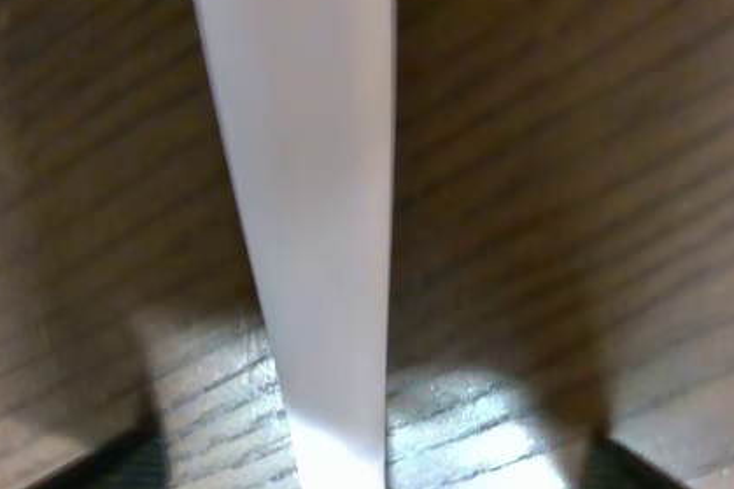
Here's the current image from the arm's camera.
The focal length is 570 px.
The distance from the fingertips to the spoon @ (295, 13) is 0.07m.
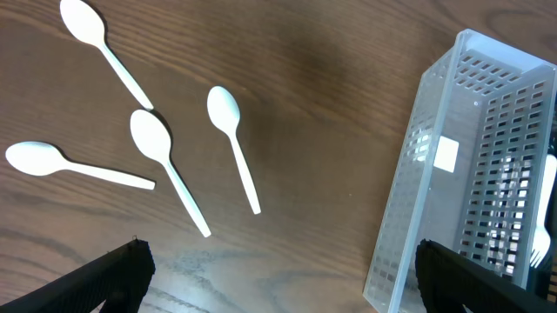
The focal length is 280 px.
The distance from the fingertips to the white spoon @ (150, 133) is 0.29m.
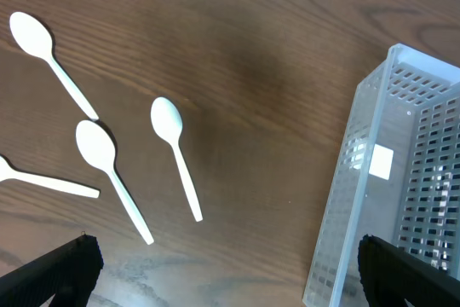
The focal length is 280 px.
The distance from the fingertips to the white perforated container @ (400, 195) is 0.39m.
